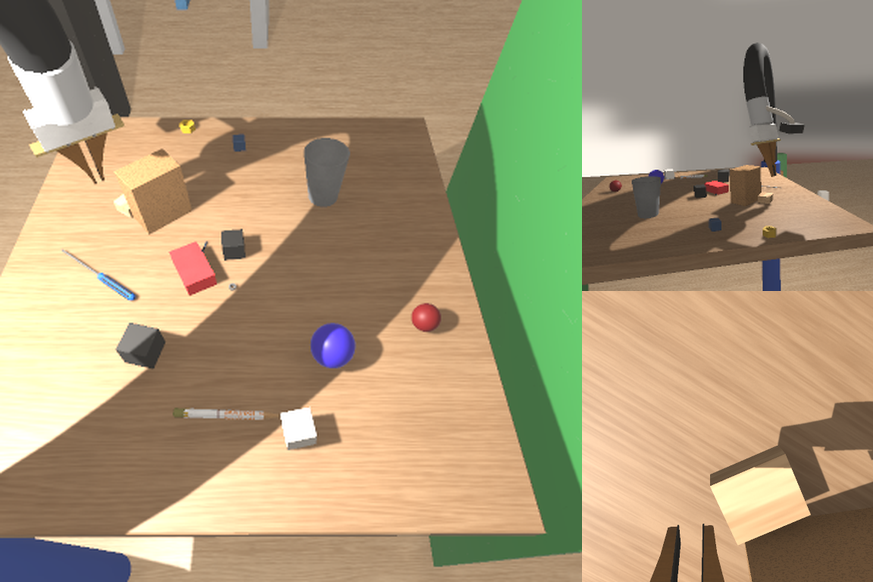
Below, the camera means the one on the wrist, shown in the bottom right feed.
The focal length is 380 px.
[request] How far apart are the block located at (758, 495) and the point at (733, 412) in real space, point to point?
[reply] 44 mm
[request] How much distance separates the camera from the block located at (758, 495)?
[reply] 184 mm
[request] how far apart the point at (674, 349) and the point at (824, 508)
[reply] 116 mm
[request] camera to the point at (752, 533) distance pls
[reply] 188 mm
